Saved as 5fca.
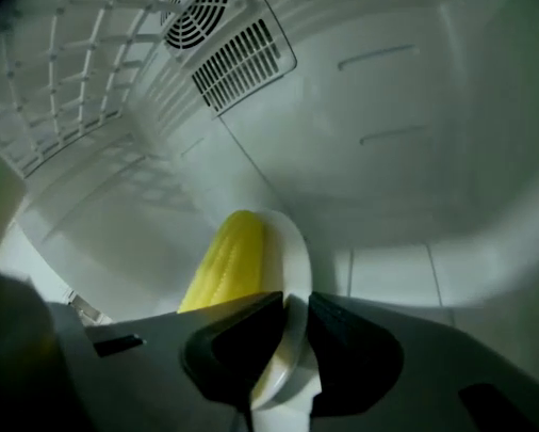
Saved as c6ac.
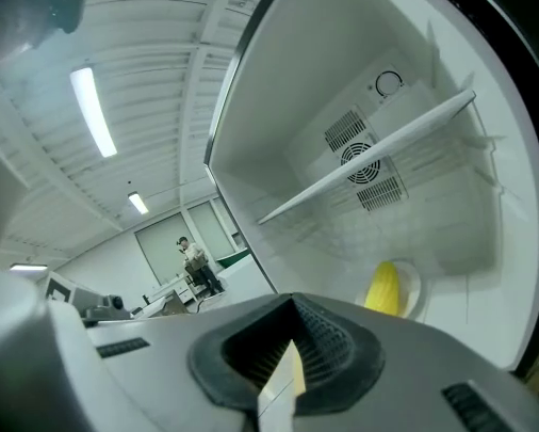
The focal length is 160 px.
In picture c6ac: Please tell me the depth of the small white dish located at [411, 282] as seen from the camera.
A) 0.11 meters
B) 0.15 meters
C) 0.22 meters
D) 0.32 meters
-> C
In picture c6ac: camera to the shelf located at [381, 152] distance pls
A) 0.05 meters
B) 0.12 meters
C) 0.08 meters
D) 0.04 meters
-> B
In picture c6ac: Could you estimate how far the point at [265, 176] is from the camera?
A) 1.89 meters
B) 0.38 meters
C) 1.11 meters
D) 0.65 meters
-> B
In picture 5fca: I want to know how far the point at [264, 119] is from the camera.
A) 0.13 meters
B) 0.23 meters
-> A
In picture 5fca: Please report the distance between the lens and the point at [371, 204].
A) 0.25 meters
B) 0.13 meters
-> B
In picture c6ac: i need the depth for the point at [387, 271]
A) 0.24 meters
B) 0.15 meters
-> A
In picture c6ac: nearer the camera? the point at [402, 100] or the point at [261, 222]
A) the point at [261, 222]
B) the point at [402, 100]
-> B
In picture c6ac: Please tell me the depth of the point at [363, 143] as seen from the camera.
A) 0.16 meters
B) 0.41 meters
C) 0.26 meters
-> C
